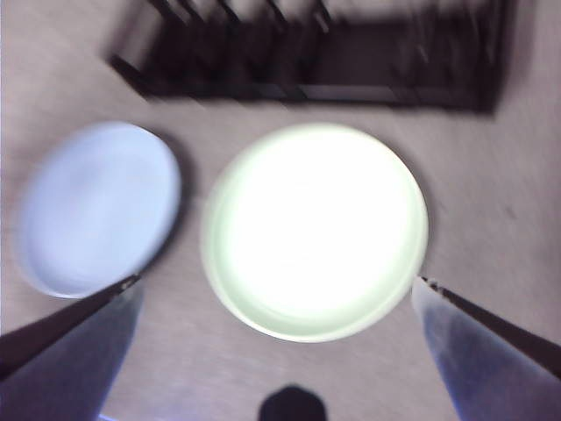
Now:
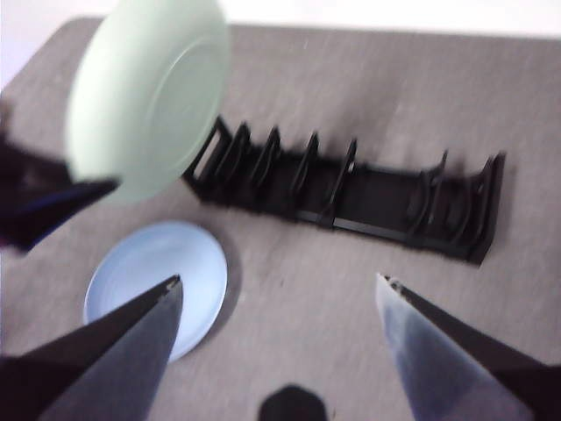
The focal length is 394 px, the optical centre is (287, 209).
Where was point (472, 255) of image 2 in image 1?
[484, 103]
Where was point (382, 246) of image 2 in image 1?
[367, 115]
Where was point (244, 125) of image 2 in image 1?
out of view
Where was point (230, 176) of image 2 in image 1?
[171, 58]
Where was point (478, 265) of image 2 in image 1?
[492, 117]
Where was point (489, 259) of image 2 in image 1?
[507, 108]
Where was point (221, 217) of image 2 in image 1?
[165, 111]
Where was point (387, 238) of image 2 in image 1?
[371, 102]
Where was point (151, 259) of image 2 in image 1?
[89, 172]
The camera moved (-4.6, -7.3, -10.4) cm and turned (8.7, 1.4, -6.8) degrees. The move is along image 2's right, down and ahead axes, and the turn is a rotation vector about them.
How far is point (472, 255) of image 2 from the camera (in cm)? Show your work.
Match in image 1: (484, 103)
Lens distortion: small
With the camera's turn undone = (484, 103) rotated by (-8.7, -1.4, 6.8) degrees = (475, 188)
Shift in y = 188 - 255 = -67 px
Pixels from centre = 188 - 209 = -21 px
Depth = (focal length × move down - pixels from centre × move ahead) / shift = (394 × (-7.3) - (-21) × (-10.4)) / (-67) = (-2876.2 - 218.4) / (-67) = -3094.6 / (-67) = 46.2 cm
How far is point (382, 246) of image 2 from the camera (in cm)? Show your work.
Match in image 1: (367, 115)
Lens distortion: small
With the camera's turn undone = (367, 115) rotated by (-8.7, -1.4, 6.8) degrees = (362, 186)
Shift in y = 186 - 246 = -60 px
Pixels from centre = 186 - 209 = -23 px
Depth = (focal length × move down - pixels from centre × move ahead) / shift = (394 × (-7.3) - (-23) × (-10.4)) / (-60) = (-2876.2 - 239.2) / (-60) = -3115.4 / (-60) = 51.9 cm
